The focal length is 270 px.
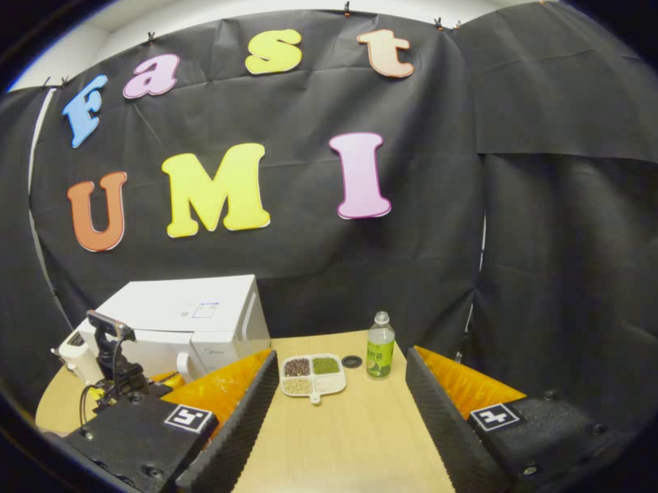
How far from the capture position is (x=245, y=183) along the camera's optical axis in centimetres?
75.7

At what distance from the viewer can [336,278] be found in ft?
2.776

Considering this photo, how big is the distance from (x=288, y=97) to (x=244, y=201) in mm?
410

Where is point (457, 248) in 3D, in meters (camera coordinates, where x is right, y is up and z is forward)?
(0.461, -0.004, 0.847)

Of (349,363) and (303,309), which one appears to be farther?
(303,309)

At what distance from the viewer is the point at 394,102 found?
27.36 inches

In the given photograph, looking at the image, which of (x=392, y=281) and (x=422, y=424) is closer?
(x=422, y=424)

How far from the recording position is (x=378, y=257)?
84.0cm

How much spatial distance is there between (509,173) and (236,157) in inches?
34.16

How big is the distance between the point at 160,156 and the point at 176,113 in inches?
6.93

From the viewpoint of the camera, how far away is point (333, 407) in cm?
47.0

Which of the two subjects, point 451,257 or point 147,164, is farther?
point 451,257

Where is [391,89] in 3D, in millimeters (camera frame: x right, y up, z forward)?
(200, 586, 685)

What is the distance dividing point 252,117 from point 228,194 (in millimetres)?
291

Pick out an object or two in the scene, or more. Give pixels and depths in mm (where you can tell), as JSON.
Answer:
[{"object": "wooden table", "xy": [338, 457]}, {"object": "small black ring", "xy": [352, 361]}, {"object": "microwave", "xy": [193, 316], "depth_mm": 456}, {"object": "green-labelled bottle", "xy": [380, 348], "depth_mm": 515}]

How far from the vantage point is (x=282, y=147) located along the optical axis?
0.737 m

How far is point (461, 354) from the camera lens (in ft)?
3.355

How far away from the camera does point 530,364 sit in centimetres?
58.6
